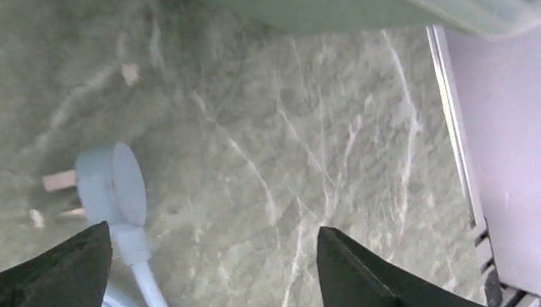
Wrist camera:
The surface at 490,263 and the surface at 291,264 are 0.241m apart.
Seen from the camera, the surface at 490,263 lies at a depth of 0.407m.
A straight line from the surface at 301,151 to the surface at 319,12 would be 0.086m long.
